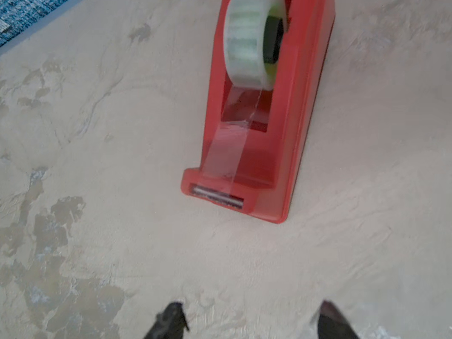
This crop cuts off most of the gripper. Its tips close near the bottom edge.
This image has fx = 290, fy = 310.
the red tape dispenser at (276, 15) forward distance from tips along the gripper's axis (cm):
11.1
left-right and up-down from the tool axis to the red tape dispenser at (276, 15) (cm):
right: 1.3, then up: 8.4
